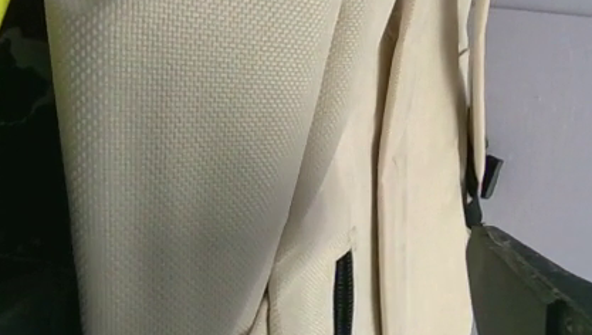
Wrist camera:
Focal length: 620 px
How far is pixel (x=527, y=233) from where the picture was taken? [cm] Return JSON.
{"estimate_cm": 47.7}
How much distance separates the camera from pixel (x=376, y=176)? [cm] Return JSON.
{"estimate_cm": 25.3}
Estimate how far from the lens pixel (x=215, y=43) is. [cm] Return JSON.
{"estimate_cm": 10.2}
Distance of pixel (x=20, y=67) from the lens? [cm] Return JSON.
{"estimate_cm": 11.5}
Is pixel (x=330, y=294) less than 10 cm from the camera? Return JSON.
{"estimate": false}
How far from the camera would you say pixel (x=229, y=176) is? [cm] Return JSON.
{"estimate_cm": 11.2}
